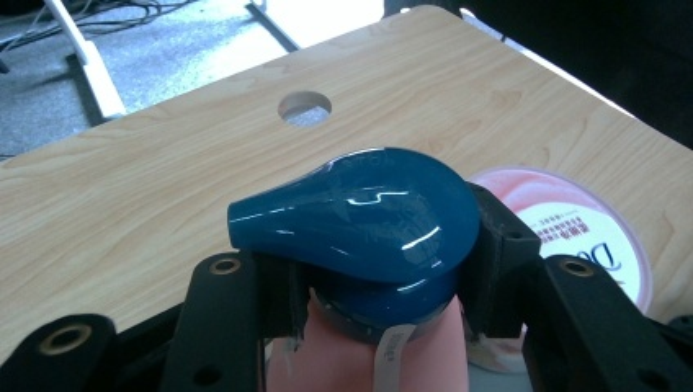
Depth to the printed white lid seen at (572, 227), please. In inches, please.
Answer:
The range from the camera to the printed white lid seen at (572, 227) is 6.9 in.
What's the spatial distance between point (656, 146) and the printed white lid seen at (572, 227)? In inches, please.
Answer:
The straight-line distance between point (656, 146) and the printed white lid seen at (572, 227) is 8.8 in.
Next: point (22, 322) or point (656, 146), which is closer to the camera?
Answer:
Of point (22, 322) and point (656, 146), the one in front from the camera's view is point (22, 322).
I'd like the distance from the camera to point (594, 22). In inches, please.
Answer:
The scene depth at point (594, 22) is 39.8 in.
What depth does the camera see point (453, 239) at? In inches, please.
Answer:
The picture puts point (453, 239) at a depth of 2.8 in.
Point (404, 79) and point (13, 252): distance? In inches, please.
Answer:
From point (404, 79) to point (13, 252) it is 13.6 in.
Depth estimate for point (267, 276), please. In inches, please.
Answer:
The distance between the camera and point (267, 276) comes out to 3.0 in.
